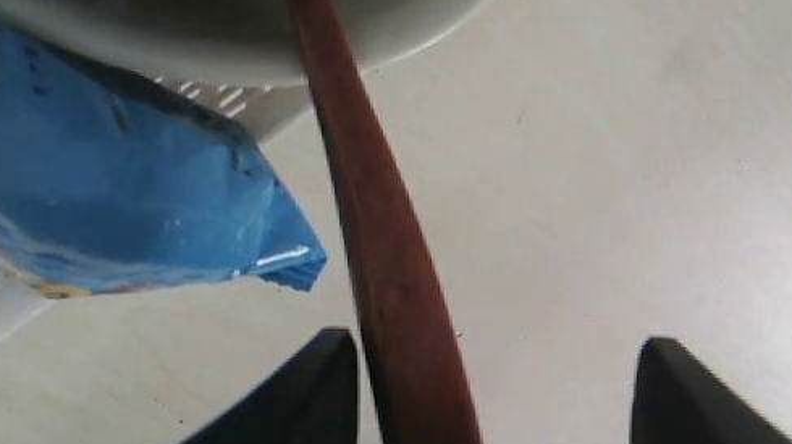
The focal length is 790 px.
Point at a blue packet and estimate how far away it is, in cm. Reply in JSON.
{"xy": [109, 183], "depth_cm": 11.3}
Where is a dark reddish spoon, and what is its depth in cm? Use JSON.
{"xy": [421, 388], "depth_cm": 11.4}
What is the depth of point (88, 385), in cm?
26.8
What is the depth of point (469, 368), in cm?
31.7
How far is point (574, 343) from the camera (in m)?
0.33
